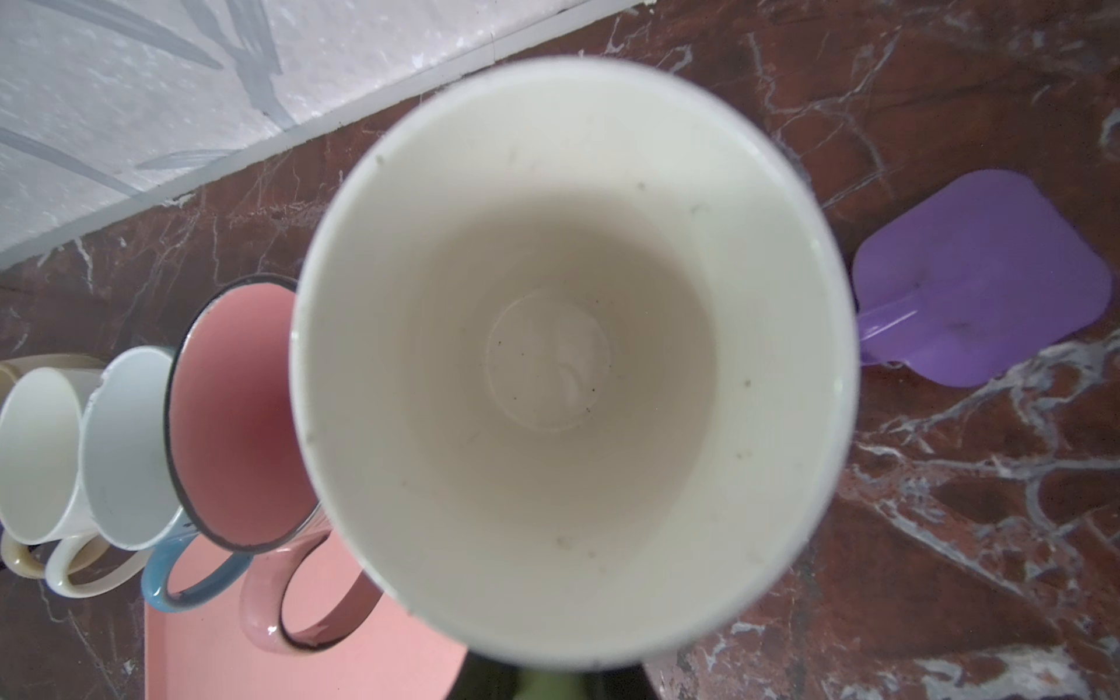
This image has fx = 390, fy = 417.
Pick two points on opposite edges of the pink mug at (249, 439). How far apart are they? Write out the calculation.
True size ≈ 12.3 cm
Opposite edges: (210, 299), (308, 651)
Size in pixels = sqrt((308 - 210)^2 + (651 - 299)^2) = 365 px
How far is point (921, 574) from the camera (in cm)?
16.7
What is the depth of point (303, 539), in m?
0.131
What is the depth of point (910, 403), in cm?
17.3
